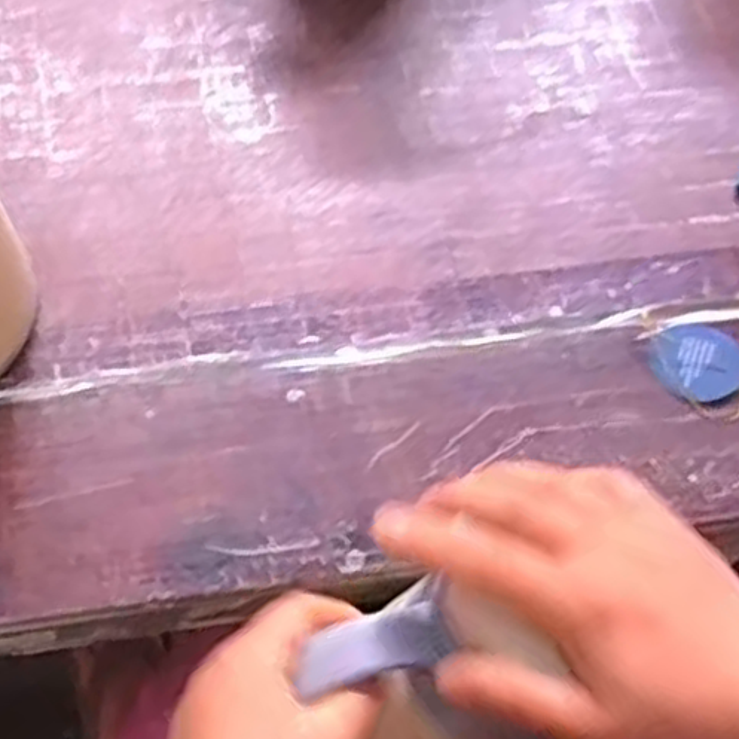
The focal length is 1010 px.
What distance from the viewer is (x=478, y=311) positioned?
0.602 meters

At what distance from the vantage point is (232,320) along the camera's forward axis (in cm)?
58.3

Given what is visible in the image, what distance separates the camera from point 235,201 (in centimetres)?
62.5

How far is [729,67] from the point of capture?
0.718m

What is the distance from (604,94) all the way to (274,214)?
0.779 feet

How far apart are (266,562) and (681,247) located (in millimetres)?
323

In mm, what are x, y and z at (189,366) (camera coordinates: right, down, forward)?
(-101, -1, 565)

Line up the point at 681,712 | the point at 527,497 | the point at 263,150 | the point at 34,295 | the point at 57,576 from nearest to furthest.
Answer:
the point at 681,712
the point at 527,497
the point at 57,576
the point at 34,295
the point at 263,150

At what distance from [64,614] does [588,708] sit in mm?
269

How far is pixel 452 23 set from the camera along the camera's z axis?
716 mm

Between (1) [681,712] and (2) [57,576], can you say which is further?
(2) [57,576]

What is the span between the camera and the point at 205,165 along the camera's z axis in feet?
2.084

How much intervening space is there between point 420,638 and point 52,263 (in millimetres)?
322

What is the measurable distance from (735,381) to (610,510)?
0.241 metres

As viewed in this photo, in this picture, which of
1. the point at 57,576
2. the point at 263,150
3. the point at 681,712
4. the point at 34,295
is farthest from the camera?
the point at 263,150

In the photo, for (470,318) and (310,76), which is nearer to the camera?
(470,318)

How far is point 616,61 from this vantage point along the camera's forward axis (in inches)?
27.82

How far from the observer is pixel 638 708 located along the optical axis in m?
0.345

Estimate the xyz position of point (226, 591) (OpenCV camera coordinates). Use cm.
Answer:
(-7.3, 11.3, 50.6)

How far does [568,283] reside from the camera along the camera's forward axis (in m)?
0.621

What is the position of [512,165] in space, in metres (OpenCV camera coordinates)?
(0.089, -0.127, 0.663)

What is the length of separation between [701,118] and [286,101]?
27.0 cm

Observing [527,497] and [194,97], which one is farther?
[194,97]
